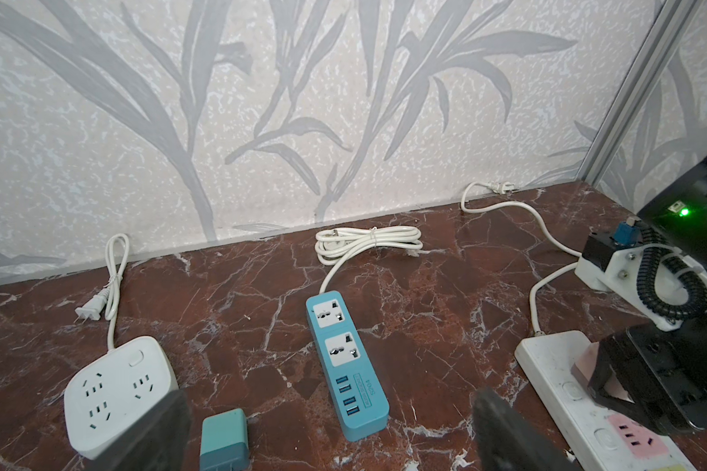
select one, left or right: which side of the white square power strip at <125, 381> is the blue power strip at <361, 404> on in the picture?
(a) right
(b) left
(a) right
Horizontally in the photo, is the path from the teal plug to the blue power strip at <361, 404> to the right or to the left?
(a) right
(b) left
(a) right
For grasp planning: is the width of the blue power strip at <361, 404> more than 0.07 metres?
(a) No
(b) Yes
(a) No
